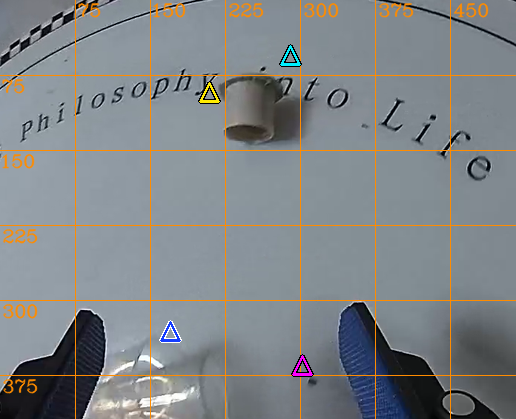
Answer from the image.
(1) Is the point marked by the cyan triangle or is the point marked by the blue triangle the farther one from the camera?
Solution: the point marked by the cyan triangle
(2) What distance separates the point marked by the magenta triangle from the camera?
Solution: 17.3 centimeters
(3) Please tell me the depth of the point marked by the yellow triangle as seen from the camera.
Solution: 24.9 centimeters
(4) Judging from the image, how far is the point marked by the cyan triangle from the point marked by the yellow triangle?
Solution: 5.1 centimeters
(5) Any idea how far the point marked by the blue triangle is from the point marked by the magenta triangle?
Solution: 6.1 centimeters
